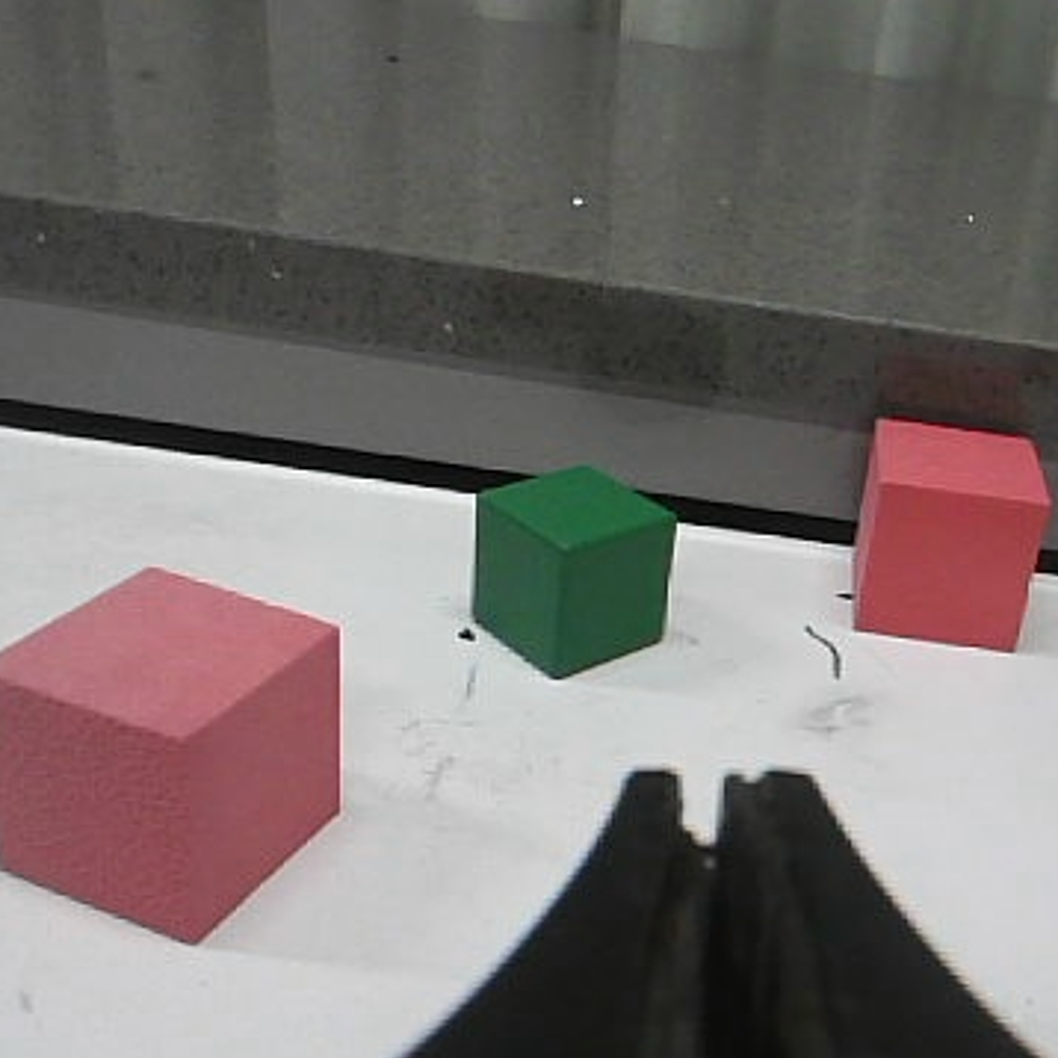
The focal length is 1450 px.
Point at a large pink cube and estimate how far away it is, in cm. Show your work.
Position in the image: (158, 728)
Opposite edges: (103, 905), (204, 587)
Size in pixels = √((204 - 103)² + (905 - 587)²) = 334 px
Real size ≈ 8.0 cm
Distance = focal length × real size / size in pixels = 1450 × 8.0 / 334 = 34.7 cm
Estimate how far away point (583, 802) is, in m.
0.412
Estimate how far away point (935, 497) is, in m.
0.494
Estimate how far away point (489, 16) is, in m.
1.106
